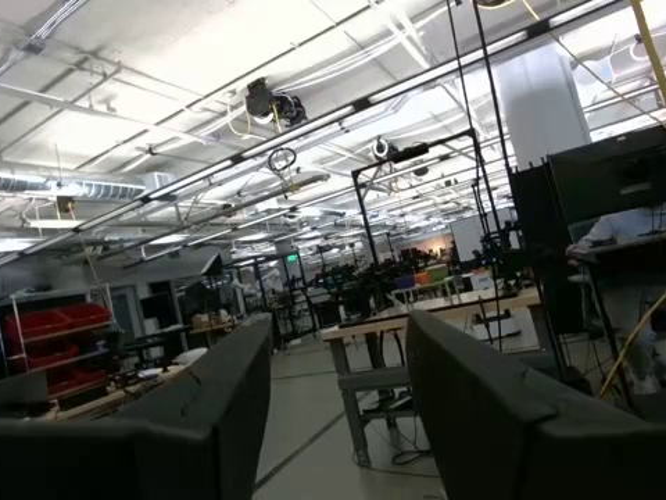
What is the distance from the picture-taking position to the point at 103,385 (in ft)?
8.39

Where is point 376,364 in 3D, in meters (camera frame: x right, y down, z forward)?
(0.235, 0.636, 2.530)

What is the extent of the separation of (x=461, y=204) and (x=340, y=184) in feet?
4.81

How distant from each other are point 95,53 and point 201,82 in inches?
33.47

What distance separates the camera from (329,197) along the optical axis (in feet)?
17.41

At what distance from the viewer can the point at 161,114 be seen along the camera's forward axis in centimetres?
382.1

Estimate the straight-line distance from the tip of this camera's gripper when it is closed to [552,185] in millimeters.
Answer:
2567

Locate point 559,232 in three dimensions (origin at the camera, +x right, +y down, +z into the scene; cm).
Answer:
(122.2, -9.4, 255.4)

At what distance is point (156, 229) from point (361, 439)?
3.65 m

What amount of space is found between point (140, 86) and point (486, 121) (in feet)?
9.27

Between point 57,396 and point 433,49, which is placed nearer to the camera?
point 57,396

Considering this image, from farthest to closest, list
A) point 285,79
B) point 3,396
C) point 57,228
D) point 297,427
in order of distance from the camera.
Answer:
point 57,228 → point 285,79 → point 297,427 → point 3,396

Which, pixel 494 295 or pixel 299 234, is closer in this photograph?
pixel 494 295

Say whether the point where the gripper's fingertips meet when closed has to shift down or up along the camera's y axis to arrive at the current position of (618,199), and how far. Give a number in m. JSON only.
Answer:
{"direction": "up", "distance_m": 0.263}

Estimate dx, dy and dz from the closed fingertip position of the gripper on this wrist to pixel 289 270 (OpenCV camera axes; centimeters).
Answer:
(-52.1, 21.4, 509.9)

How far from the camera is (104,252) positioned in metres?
4.97

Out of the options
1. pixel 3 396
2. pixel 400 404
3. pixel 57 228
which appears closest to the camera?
pixel 3 396

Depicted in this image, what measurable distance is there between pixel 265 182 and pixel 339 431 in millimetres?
3050

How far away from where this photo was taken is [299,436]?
3194 millimetres

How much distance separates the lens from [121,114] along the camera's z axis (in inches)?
143.30

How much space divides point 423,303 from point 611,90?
3.01m

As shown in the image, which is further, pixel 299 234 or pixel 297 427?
pixel 299 234

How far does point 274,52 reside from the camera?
338.7 centimetres

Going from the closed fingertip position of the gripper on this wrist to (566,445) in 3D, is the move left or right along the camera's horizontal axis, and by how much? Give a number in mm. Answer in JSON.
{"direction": "right", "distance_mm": 28}

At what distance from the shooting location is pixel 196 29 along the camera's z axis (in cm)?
293.4

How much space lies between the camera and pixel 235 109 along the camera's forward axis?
4014mm

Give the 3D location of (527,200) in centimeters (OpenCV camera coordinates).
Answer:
(109.0, -27.8, 264.2)
